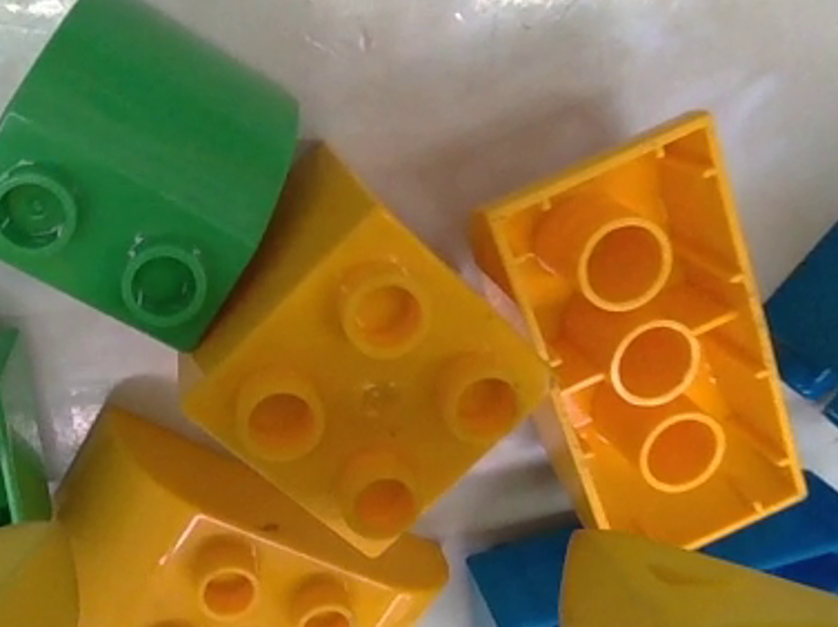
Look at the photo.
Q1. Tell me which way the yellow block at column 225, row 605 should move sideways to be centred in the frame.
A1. right

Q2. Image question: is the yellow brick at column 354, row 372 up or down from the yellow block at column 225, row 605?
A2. up

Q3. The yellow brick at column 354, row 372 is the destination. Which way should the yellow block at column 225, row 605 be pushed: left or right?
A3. right

